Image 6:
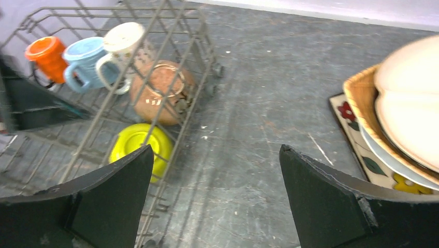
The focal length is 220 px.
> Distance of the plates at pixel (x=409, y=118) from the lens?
about 0.286 m
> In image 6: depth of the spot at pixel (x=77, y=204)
about 0.070 m
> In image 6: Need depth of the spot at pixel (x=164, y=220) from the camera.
about 0.416 m
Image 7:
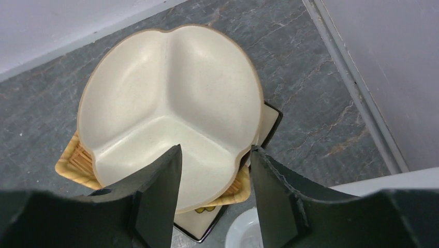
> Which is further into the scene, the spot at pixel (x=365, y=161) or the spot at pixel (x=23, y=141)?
the spot at pixel (x=23, y=141)
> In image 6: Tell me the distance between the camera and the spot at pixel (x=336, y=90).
about 0.437 m
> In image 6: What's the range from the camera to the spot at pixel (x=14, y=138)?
about 0.599 m
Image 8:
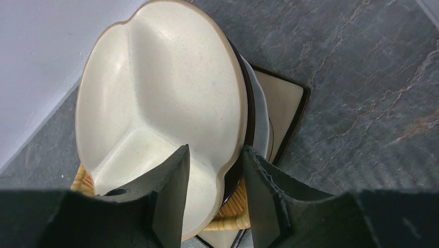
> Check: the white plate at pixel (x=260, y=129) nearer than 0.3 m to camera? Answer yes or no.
yes
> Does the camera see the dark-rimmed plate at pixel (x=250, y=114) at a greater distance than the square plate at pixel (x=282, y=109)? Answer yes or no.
no
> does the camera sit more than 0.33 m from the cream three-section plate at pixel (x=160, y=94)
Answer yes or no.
no
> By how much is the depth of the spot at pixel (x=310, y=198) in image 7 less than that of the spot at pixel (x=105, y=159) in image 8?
0.170 m
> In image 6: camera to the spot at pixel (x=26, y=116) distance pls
about 0.257 m
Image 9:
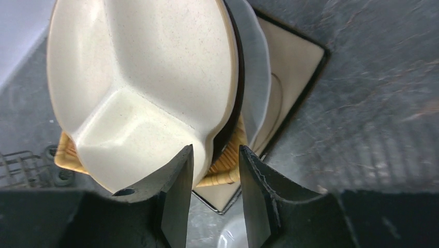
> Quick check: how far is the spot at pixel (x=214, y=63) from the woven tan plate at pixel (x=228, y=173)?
about 0.091 m
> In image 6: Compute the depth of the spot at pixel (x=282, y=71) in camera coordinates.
about 0.486 m
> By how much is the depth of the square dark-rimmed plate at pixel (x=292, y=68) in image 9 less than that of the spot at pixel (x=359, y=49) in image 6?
0.264 m
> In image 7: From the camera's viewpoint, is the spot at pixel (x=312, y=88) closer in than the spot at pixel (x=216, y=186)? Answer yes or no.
no
